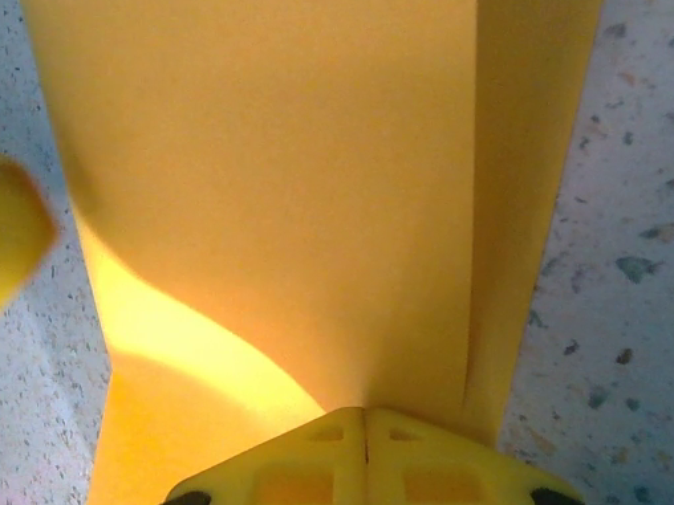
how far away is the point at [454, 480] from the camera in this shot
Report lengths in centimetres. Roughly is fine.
Around 7 cm.
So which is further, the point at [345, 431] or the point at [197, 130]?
The point at [197, 130] lies farther out.
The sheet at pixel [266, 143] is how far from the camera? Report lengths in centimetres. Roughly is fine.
9 cm.
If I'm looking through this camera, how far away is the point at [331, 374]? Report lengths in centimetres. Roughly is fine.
10 cm or so.
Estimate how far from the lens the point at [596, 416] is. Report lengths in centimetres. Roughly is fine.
Maybe 7 cm.
